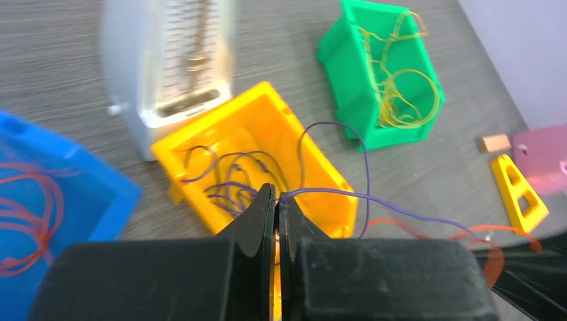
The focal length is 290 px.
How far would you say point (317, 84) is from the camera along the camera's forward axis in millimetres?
395

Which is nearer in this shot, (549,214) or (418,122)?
(418,122)

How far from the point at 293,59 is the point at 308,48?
35 mm

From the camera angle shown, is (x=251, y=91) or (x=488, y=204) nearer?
(x=251, y=91)

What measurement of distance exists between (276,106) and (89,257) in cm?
23.9

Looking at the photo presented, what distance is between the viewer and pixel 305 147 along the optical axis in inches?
10.50

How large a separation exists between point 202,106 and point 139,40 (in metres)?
0.08

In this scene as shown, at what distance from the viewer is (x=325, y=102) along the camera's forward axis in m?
0.39

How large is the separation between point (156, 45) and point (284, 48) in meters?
0.25

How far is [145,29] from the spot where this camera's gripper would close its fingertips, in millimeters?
121

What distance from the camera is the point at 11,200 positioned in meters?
0.22

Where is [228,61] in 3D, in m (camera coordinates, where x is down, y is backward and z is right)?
(-0.082, -0.237, -0.045)

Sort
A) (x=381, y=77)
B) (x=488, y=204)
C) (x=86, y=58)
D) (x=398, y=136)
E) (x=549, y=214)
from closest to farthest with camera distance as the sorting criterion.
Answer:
(x=86, y=58) → (x=398, y=136) → (x=381, y=77) → (x=488, y=204) → (x=549, y=214)

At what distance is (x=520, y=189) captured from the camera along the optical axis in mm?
492

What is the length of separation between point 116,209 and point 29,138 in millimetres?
74

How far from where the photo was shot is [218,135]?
285mm

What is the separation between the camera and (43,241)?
225 mm

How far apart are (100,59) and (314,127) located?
0.809 ft

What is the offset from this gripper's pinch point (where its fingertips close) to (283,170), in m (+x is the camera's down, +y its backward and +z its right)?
(-0.008, -0.167, 0.003)

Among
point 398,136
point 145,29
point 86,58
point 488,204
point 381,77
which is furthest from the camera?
point 488,204

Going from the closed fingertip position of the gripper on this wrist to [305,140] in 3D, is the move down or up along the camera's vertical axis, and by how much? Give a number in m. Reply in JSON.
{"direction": "up", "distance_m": 0.038}

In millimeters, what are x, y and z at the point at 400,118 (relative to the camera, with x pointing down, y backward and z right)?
(-60, -405, 164)

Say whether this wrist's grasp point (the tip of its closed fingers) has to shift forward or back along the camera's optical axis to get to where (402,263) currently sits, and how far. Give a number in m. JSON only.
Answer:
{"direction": "back", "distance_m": 0.117}

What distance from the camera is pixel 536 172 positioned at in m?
0.50

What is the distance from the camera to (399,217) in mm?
387

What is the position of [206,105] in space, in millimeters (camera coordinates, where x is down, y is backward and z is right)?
(-48, -247, -66)

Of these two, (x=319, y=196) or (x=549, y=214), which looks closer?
(x=319, y=196)
